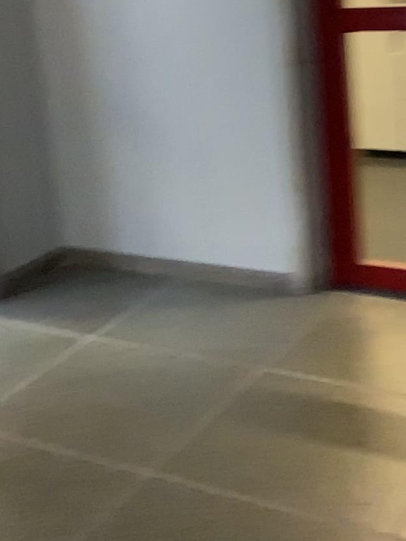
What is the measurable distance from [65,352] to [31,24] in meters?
1.45

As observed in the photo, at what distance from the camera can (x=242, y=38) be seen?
3.90m

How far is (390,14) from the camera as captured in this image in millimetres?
3614

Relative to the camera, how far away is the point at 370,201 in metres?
3.97

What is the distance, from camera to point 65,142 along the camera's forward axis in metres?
4.45

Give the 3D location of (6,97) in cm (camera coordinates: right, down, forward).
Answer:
(-83, -73, 435)

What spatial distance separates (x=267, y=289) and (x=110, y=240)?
0.78 m

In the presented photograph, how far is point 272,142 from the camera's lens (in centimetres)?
400

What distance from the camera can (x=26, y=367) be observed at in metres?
3.72

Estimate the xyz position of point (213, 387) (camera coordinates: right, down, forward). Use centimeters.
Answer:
(3, 38, 345)

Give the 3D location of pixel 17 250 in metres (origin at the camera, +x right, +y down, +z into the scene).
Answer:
(-0.80, -0.09, 4.54)

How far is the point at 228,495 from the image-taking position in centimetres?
284

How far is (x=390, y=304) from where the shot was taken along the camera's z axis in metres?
3.93

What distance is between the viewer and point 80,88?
4329 millimetres
